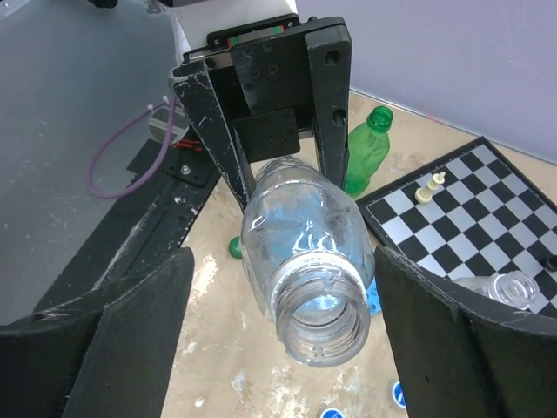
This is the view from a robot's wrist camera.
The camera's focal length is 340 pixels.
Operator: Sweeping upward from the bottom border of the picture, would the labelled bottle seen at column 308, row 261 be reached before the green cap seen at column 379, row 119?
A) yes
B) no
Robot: A
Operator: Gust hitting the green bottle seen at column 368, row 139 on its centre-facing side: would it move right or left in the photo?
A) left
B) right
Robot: B
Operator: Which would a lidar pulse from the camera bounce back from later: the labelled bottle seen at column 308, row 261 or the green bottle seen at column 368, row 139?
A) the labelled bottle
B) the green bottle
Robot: B
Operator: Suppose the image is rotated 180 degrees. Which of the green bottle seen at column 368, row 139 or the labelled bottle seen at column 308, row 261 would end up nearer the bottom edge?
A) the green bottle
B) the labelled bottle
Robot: A
